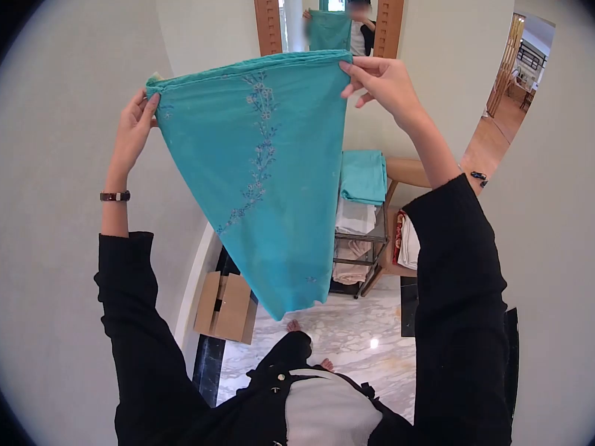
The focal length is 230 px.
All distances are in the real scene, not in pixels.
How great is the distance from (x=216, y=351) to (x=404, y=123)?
5.420 ft

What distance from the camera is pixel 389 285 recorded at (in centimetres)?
149.8

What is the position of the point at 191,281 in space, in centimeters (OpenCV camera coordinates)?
(-67.0, 36.3, 129.5)

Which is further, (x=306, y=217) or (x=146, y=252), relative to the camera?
(x=306, y=217)

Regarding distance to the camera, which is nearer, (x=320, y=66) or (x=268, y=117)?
(x=320, y=66)

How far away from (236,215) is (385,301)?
4.308 ft

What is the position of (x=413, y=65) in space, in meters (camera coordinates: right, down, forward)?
(0.953, -1.347, 1.408)

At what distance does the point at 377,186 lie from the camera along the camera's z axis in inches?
35.42

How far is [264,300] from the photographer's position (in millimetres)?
1016

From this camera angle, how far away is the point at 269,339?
1.380m

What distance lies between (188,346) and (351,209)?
1.311m

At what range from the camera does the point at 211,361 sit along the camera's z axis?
1.294 m

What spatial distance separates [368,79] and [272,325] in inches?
58.83

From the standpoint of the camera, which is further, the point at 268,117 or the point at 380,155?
the point at 380,155

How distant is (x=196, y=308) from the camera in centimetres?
126.1

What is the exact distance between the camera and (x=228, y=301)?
4.118ft

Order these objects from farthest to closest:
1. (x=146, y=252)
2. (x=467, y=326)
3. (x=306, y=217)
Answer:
(x=306, y=217), (x=146, y=252), (x=467, y=326)

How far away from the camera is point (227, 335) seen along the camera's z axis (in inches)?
44.63

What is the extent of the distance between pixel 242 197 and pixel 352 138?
2.689 ft

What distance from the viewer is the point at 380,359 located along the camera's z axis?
4.068 feet

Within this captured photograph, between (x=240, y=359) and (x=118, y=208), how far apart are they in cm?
142.2

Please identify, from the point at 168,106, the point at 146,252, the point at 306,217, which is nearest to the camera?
the point at 168,106

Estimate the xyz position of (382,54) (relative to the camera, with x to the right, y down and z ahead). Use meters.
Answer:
(0.321, -0.667, 0.674)
